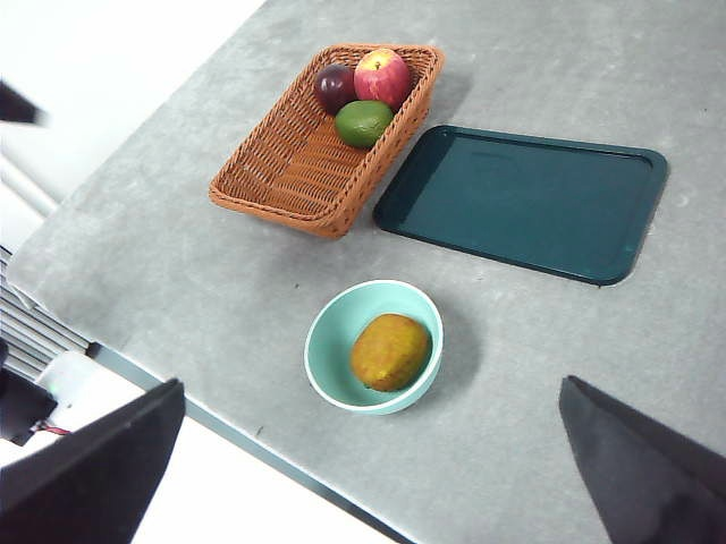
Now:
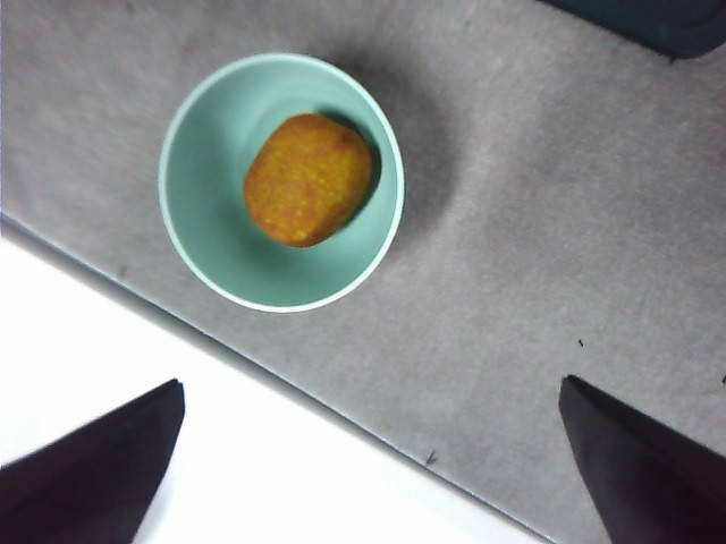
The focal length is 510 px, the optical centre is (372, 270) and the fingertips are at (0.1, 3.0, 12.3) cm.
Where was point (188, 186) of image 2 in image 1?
[320, 352]
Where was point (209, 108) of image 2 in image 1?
[336, 312]
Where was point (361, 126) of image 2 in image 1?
[421, 322]
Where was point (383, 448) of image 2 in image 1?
out of view
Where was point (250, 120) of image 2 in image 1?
[357, 324]
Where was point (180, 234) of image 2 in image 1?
[312, 372]
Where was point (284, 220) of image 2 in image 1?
[373, 364]
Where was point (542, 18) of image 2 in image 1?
[520, 273]
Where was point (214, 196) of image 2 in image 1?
[331, 363]
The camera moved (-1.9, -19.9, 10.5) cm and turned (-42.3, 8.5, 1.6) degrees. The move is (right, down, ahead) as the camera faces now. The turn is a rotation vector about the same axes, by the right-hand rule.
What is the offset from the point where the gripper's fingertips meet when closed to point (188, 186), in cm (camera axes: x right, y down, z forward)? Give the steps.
Same point in image 1: (320, 352)
Lens distortion: small
With the camera's turn undone = (320, 352) rotated by (42.3, -8.5, -1.6) degrees = (218, -65)
Shift in y = -65 - 186 = -251 px
Pixels from centre = -65 - 270 = -335 px
Depth = (focal length * move down - pixels from centre * move ahead) / shift = (510 * (-19.9) - (-335) * 10.5) / (-251) = (-10149 - (-3517.5)) / (-251) = -6631.5 / (-251) = 26.4 cm
Right of the camera = (x - centre x) * depth / focal length = (188 - 372) * 26.4 / 510 = -9.5 cm
Down from the camera = (y - centre y) * depth / focal length = (186 - 270) * 26.4 / 510 = -4.3 cm
From the fingertips = (right, down, depth) - fingertips = (-9.5, -4.3, 26.4) - (0.1, 3.0, 12.3) = (-9.6, -7.3, 14.1) cm
Would closing now pinch that exact spot? no
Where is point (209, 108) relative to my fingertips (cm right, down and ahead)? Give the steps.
Same point in image 1: (336, 312)
Lens distortion: small
With the camera's turn undone = (336, 312) rotated by (42.3, -8.5, -1.6) degrees = (230, -126)
Shift in y = -126 - 108 = -234 px
Pixels from centre = -126 - 270 = -396 px
Depth = (focal length * move down - pixels from centre * move ahead) / shift = (510 * (-19.9) - (-396) * 10.5) / (-234) = (-10149 - (-4158)) / (-234) = -5991 / (-234) = 25.6 cm
Right of the camera = (x - centre x) * depth / focal length = (209 - 372) * 25.6 / 510 = -8.2 cm
Down from the camera = (y - centre y) * depth / focal length = (108 - 270) * 25.6 / 510 = -8.1 cm
From the fingertips = (right, down, depth) - fingertips = (-8.2, -8.1, 25.6) - (0.1, 3.0, 12.3) = (-8.3, -11.1, 13.3) cm
Would closing now pinch that exact spot? no
